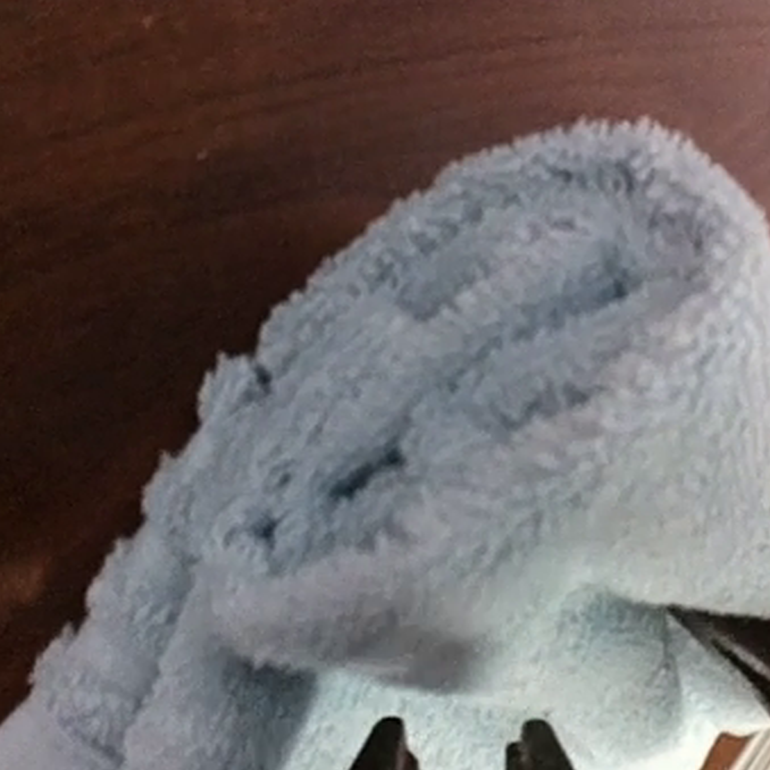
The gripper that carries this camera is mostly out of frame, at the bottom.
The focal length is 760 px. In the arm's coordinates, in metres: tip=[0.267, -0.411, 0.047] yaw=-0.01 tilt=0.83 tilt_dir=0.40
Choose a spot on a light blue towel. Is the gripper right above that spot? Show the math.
Light blue towel: pixel (519, 430)
Where the gripper would land: (367, 694)
Offset right in the image: about -0.005 m (measured in the arm's xy plane; from this camera angle, the point appears right of the landing spot)
Offset up in the image: about 0.047 m
Image right, in the arm's axes = (cos(yaw), sin(yaw)) = (cos(-0.01), sin(-0.01)) = (1.000, -0.010)
Image up, in the arm's axes = (-sin(yaw), cos(yaw)) = (0.010, 1.000)
Move = offset right * image right + offset up * image up = -0.005 * (1.000, -0.010) + 0.047 * (0.010, 1.000) = (-0.005, 0.047) m
Target = tip + move = (0.267, -0.411) + (-0.005, 0.047) = (0.262, -0.364) m
Distance to move = sqrt((-0.005)^2 + 0.047^2) = 0.047 m
Lined up (within 0.02 m)? 0.047 >= 0.02, so no
